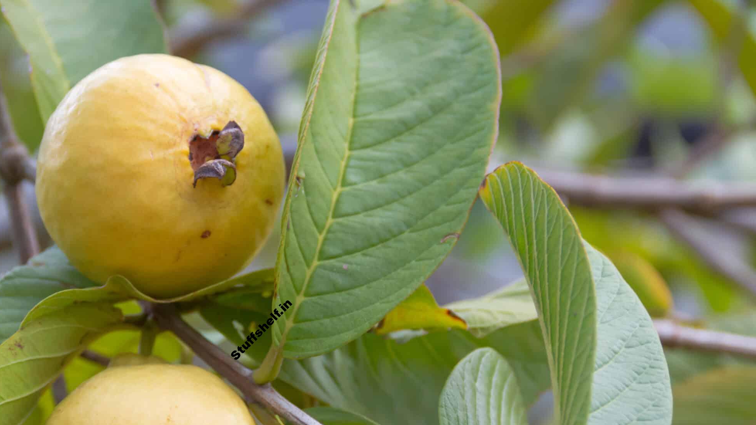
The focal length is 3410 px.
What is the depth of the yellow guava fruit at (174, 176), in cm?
85.7
